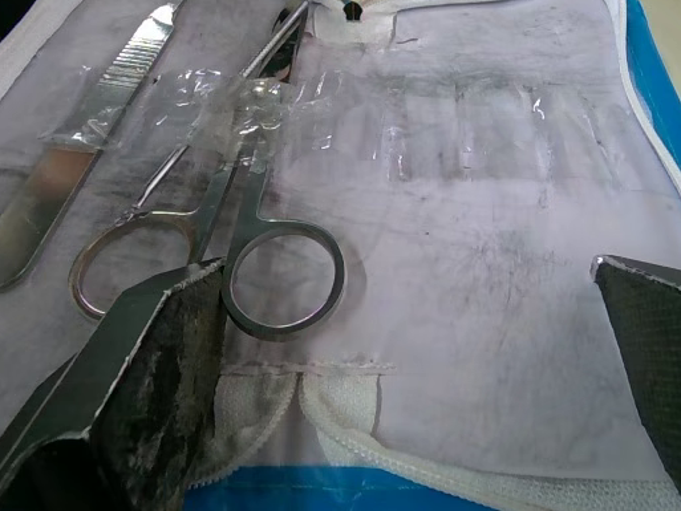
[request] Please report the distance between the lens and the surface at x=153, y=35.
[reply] ~15.1 centimetres
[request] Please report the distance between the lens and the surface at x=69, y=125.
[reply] ~12.9 centimetres
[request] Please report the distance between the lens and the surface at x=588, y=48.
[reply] ~14.7 centimetres
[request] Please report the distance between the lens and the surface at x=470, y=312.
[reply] ~10.0 centimetres
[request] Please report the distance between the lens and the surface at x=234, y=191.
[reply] ~11.8 centimetres
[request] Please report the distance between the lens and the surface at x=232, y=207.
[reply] ~11.5 centimetres
